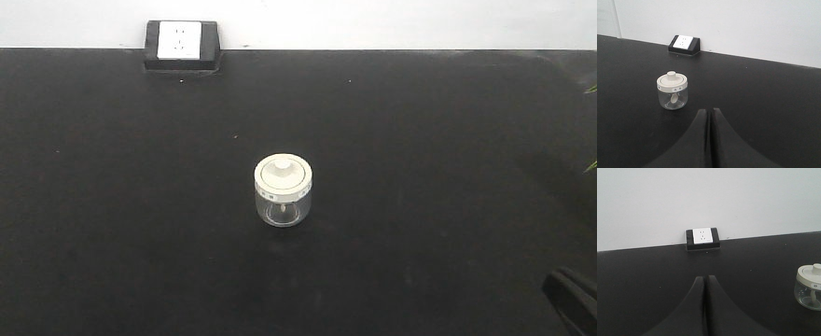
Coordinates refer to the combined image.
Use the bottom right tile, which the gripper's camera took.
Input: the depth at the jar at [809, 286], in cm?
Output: About 36.5 centimetres
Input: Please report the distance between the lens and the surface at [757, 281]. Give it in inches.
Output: About 19.9 inches
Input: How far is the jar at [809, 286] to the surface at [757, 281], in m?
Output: About 0.157 metres
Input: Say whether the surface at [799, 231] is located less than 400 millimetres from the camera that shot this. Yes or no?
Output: No
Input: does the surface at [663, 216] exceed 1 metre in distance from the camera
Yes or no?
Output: No
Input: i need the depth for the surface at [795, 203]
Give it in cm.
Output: About 81.8 centimetres
